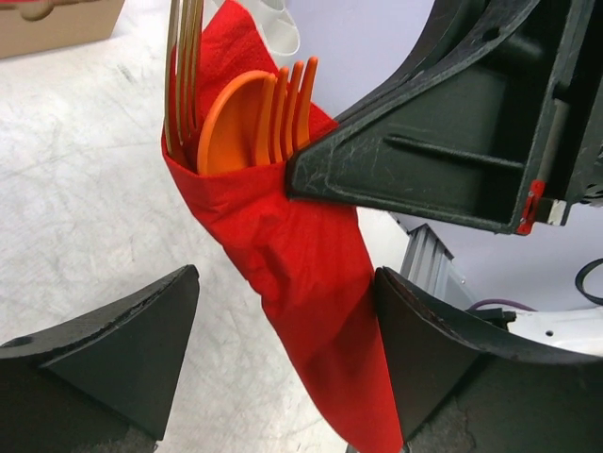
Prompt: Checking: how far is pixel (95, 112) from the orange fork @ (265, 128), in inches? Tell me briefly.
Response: A string stretched from pixel (95, 112) to the orange fork @ (265, 128) would measure 13.2 inches.

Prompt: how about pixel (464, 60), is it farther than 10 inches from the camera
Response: No.

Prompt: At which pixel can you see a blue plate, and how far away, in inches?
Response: I can't spot any blue plate.

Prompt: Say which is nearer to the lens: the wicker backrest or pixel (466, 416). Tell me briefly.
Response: This photo doesn't show any wicker backrest.

